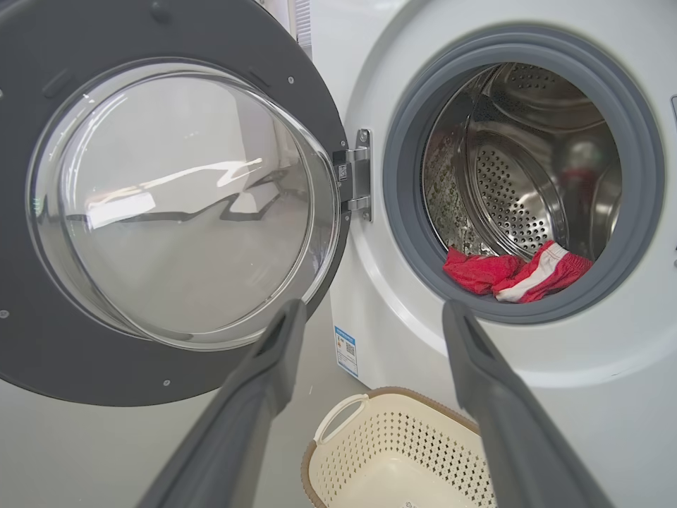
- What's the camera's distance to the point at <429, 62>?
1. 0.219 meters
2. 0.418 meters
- 2
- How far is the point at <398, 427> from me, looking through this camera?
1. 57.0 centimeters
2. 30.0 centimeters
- 1
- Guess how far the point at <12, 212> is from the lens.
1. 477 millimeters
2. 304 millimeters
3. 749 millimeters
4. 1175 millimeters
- 2
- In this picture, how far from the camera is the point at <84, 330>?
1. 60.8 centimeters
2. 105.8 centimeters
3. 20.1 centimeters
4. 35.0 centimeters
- 4
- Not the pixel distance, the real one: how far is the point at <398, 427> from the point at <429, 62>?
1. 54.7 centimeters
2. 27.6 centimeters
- 1
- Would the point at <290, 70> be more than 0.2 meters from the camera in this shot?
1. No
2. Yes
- 2
